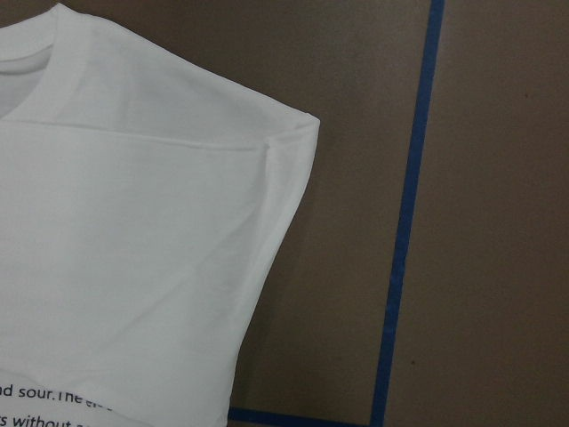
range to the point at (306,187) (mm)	307
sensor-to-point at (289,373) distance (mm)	307
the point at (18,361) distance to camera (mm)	305
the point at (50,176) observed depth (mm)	308
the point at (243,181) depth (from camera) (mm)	305
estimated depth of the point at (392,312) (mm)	307
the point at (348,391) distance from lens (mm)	307
